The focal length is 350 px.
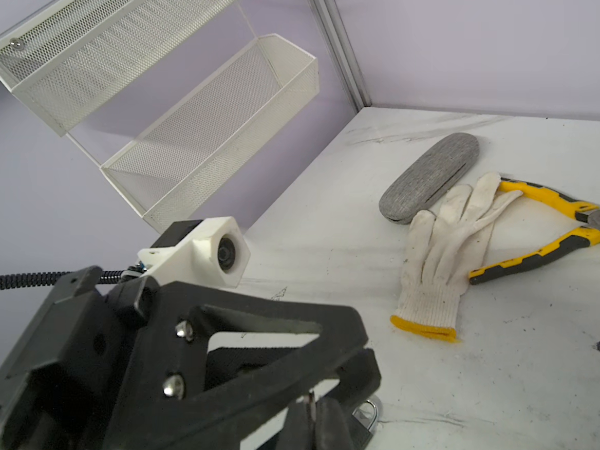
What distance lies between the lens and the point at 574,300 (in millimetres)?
309

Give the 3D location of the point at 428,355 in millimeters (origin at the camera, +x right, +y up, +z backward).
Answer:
(128, -122, -342)

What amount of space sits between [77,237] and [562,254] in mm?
626

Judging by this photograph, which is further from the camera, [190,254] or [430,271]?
[430,271]

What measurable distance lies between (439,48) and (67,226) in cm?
63.3

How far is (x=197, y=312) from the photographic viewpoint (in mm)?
131

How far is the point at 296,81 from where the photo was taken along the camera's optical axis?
497mm

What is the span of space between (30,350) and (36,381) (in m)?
0.01

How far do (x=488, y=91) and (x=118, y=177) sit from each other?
1.918 ft

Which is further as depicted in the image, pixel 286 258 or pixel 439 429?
pixel 286 258

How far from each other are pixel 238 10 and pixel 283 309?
22.59 inches

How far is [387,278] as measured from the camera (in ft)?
1.40

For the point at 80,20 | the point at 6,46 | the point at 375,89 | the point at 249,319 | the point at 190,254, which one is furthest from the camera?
the point at 375,89

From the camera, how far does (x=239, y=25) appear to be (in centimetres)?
57.3

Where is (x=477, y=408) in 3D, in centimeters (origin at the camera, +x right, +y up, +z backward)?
(15.3, -14.7, -29.3)

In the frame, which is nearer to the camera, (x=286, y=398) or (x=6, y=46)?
(x=286, y=398)

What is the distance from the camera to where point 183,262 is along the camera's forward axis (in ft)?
0.60

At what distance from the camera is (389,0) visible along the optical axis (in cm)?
56.4

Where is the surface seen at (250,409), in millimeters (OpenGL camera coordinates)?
(-14, -48, -98)

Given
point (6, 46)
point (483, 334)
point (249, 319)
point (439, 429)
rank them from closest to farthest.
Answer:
point (249, 319) < point (439, 429) < point (483, 334) < point (6, 46)

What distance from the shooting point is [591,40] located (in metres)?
0.40

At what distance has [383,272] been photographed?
0.43 meters

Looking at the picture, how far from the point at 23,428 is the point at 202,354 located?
0.05m
